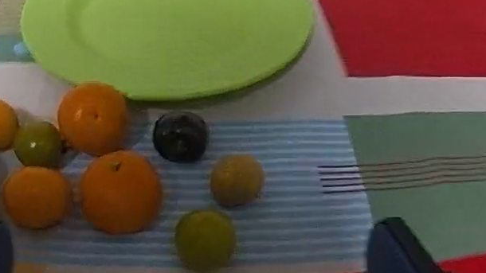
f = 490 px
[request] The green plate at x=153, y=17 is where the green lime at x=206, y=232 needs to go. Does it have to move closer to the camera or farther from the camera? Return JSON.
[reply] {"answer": "farther"}
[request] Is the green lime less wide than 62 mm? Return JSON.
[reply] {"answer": true}
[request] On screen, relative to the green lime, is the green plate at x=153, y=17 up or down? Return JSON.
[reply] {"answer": "up"}
